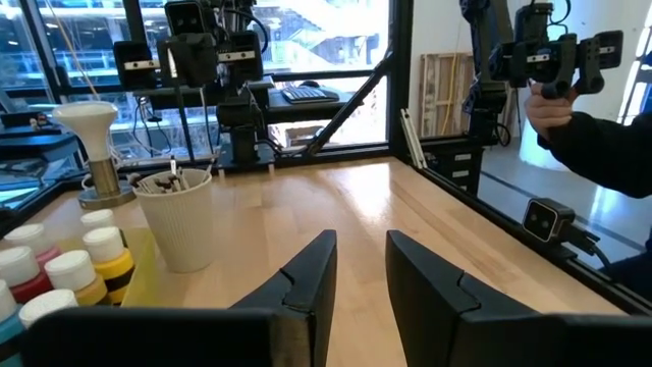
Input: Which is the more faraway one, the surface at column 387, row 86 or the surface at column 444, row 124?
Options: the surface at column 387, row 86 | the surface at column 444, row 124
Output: the surface at column 444, row 124
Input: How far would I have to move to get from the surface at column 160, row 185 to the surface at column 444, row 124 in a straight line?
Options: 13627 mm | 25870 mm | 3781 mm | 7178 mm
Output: 3781 mm
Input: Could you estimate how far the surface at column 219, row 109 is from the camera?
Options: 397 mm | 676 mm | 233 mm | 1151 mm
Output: 676 mm
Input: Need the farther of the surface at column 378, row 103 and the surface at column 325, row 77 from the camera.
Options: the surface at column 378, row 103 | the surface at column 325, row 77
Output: the surface at column 325, row 77
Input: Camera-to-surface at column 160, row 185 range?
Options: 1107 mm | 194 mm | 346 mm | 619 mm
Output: 346 mm
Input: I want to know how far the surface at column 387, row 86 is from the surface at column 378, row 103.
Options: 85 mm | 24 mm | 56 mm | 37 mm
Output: 56 mm
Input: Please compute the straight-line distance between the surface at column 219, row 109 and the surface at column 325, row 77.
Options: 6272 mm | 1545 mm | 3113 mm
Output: 3113 mm
